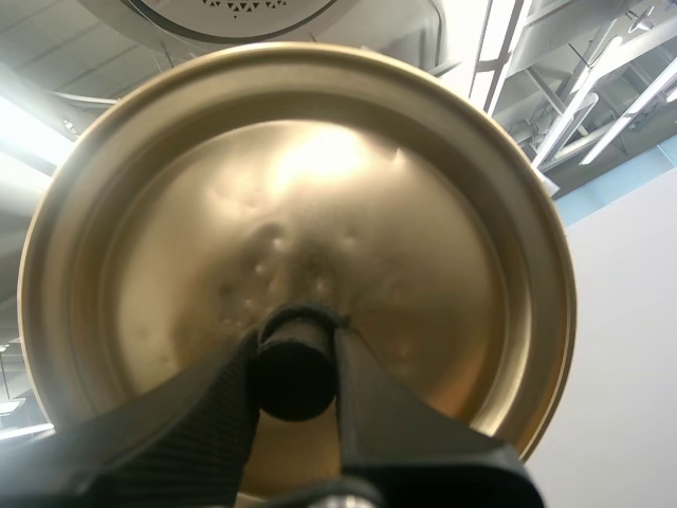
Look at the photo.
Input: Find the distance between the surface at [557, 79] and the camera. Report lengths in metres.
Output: 3.64 m
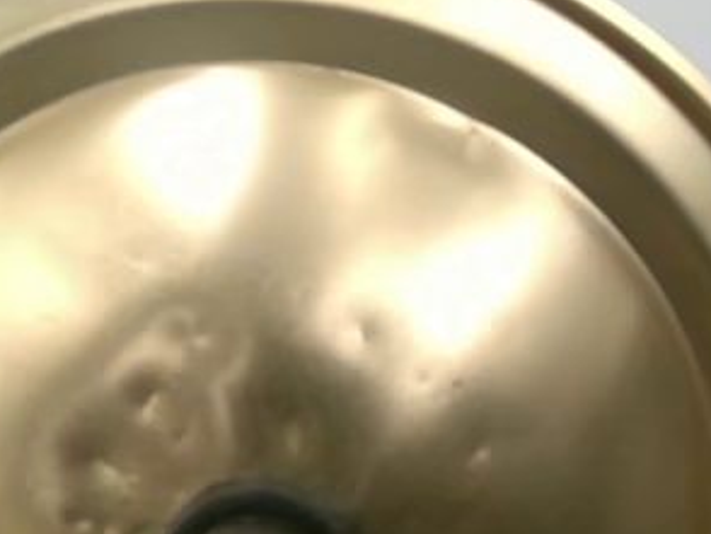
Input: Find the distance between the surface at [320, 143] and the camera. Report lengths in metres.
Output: 0.16 m
